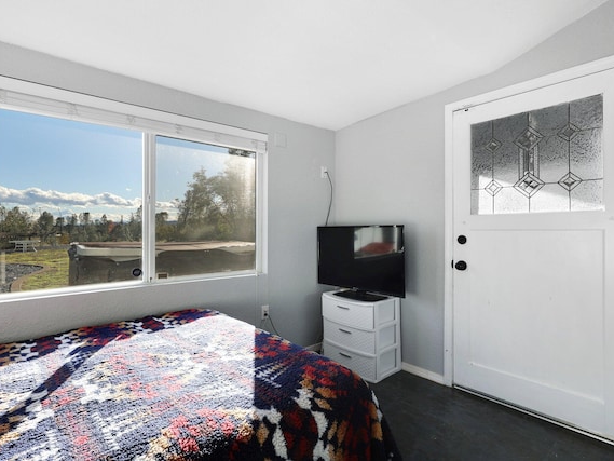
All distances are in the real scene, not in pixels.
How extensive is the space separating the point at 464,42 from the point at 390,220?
143cm

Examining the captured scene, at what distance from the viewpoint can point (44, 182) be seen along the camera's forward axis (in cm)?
201

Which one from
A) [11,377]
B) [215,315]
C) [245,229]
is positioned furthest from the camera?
[245,229]

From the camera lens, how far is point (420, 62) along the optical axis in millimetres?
2225

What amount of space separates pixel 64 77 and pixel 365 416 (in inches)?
100

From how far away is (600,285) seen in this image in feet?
6.30

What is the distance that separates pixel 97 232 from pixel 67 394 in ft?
4.15

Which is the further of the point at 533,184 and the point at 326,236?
the point at 326,236

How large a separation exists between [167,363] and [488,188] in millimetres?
2331

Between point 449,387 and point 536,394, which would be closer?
point 536,394

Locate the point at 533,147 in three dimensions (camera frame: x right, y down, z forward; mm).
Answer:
(1480, -544, 2170)

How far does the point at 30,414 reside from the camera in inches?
43.6

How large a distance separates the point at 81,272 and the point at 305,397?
70.5 inches

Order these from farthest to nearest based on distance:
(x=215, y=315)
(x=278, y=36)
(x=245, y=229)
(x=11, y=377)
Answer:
(x=245, y=229), (x=215, y=315), (x=278, y=36), (x=11, y=377)

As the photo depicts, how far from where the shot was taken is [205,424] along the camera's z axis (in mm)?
1065

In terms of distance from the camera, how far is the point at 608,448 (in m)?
1.84

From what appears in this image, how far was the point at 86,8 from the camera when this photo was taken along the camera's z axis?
158 centimetres

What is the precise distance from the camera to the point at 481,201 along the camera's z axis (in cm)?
239

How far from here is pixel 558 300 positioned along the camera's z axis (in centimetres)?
206

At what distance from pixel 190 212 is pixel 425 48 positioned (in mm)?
2048

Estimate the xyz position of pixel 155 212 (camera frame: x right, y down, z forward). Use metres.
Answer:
(-1.14, -0.14, 2.41)

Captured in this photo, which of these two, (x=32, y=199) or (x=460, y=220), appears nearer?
(x=32, y=199)

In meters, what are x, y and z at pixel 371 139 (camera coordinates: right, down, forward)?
(0.61, -0.86, 3.10)
